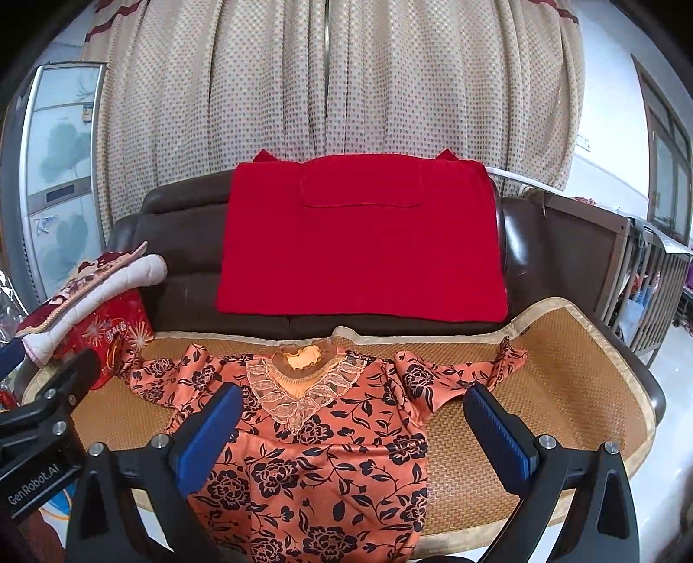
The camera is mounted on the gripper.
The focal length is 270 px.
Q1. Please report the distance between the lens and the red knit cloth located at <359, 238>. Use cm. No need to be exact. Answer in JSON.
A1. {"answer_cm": 76}

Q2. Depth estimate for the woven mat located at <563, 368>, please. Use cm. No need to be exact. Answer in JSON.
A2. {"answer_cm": 50}

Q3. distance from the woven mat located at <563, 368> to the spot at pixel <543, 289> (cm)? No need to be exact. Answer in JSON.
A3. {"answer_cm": 37}

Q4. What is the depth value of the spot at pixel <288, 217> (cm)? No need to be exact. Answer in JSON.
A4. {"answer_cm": 77}

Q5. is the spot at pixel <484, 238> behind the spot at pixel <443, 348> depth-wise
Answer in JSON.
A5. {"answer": true}

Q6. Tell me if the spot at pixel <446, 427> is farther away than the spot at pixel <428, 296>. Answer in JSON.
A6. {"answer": false}

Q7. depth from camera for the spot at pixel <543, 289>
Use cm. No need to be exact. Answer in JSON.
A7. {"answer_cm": 76}

